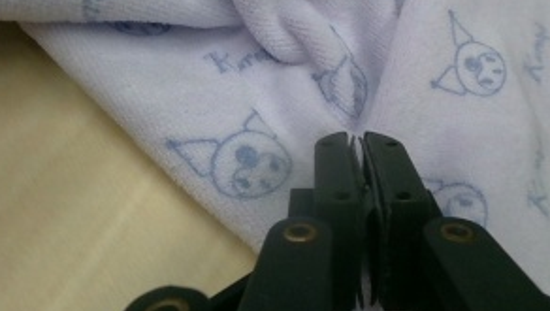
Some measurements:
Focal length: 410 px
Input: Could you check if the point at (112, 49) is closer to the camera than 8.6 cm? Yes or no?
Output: no
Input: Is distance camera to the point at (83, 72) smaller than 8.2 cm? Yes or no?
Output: no
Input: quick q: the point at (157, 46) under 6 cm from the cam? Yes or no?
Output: no
